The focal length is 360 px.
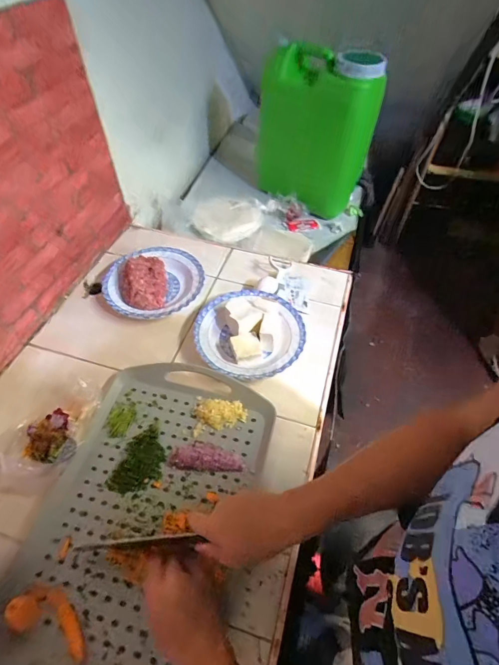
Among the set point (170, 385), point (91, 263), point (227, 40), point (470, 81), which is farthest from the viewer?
point (470, 81)

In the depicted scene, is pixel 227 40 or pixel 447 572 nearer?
pixel 447 572

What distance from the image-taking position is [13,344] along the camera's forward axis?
691 mm

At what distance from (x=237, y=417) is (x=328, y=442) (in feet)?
0.56

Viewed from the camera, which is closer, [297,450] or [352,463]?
[352,463]

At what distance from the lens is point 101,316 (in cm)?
75.0

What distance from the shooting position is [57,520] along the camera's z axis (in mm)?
530

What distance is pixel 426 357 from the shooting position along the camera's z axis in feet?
6.03

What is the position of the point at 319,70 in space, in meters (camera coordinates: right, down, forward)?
(0.188, -0.710, 0.960)

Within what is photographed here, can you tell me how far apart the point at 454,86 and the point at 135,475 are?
2693 mm

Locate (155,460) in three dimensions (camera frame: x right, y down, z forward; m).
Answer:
(-0.153, 0.209, 0.579)

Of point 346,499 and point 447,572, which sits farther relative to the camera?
point 346,499

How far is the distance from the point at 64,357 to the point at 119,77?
91.3 centimetres

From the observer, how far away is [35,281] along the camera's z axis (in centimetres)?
71.1

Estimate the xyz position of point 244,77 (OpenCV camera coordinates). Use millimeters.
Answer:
(-17, -902, 1254)

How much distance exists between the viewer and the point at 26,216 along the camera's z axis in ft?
2.09

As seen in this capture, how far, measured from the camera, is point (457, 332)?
190.7cm

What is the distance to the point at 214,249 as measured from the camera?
0.89m

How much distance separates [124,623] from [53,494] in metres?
0.21

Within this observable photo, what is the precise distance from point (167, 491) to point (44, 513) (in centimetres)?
18.2

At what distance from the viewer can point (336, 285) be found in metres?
0.84

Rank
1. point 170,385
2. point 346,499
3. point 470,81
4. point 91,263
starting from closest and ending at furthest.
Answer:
point 346,499, point 170,385, point 91,263, point 470,81

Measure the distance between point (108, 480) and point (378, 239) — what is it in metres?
2.28
